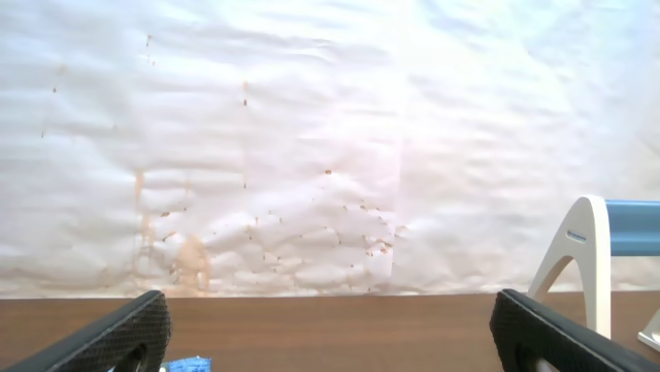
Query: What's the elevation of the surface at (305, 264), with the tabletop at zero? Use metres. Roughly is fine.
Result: 0.06
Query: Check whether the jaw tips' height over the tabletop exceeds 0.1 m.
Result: yes
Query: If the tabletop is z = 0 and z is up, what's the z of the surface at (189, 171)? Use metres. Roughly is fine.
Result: 0.23
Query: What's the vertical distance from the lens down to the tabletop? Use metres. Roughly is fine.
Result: 0.35
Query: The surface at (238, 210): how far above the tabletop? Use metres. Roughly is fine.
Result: 0.17
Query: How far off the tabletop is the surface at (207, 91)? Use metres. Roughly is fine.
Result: 0.37
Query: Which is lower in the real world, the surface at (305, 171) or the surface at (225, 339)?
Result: surface at (225, 339)
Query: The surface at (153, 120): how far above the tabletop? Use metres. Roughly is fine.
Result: 0.32
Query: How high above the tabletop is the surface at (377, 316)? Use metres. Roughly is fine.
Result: 0.00
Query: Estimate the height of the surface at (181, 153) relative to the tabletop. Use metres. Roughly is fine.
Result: 0.27
